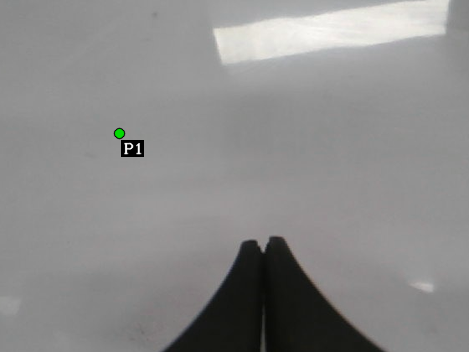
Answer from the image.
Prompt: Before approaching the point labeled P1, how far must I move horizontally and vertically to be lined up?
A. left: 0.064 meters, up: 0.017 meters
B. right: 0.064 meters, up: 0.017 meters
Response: A. left: 0.064 meters, up: 0.017 meters

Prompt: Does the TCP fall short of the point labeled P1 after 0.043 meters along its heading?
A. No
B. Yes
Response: B. Yes

